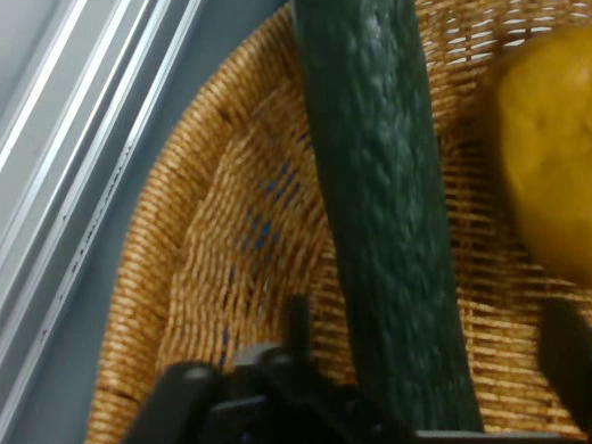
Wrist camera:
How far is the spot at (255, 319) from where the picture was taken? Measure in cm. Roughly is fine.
26 cm
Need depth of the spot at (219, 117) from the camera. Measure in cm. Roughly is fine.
25 cm
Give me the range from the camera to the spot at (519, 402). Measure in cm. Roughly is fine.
24 cm
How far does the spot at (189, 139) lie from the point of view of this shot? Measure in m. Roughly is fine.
0.24 m
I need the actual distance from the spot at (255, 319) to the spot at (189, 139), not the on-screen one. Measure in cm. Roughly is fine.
7 cm
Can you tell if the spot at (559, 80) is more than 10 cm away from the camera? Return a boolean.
True
